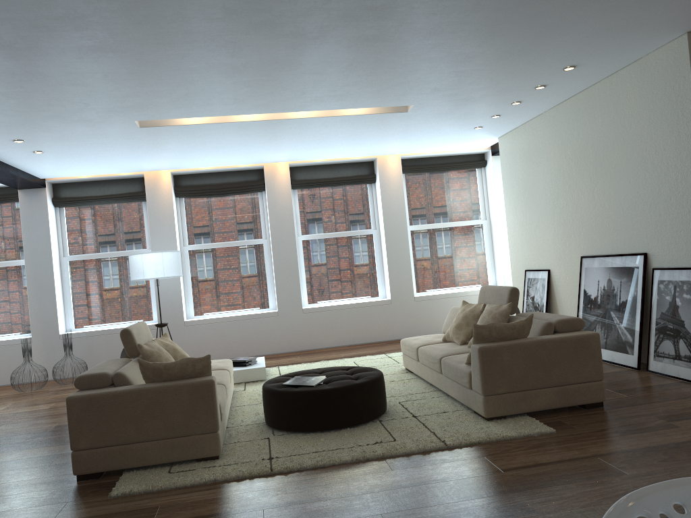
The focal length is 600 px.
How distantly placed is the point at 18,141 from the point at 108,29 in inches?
130

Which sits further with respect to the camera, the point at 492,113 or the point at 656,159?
the point at 492,113

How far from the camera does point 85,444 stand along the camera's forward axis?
4080mm

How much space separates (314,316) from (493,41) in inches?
224

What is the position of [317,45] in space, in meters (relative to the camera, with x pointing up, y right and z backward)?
(1.64, -0.21, -4.59)

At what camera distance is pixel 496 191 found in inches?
397

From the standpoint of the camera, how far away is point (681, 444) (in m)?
3.69

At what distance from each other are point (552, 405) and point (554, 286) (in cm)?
348

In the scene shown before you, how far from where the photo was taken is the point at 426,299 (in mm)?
9849

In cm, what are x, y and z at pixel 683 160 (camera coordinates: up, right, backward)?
(87, 298, -528)

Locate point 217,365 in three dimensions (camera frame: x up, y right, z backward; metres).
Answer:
(-1.11, -1.32, -6.19)

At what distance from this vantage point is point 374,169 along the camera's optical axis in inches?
395

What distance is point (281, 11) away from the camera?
3.93 m

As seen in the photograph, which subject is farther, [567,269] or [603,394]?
[567,269]

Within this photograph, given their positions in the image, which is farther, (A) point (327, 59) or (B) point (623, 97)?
(B) point (623, 97)

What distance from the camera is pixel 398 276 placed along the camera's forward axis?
32.1 feet

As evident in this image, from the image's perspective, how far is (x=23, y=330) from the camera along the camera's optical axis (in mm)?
9232

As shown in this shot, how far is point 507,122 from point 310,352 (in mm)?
4454

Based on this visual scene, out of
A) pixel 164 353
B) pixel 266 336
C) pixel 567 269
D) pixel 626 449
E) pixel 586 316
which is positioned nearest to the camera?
pixel 626 449

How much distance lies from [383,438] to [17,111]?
440 cm

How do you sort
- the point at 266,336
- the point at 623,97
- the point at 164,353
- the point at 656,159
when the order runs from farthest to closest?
the point at 266,336
the point at 623,97
the point at 656,159
the point at 164,353

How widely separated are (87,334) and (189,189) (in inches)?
106

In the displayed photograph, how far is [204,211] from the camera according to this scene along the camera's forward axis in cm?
972
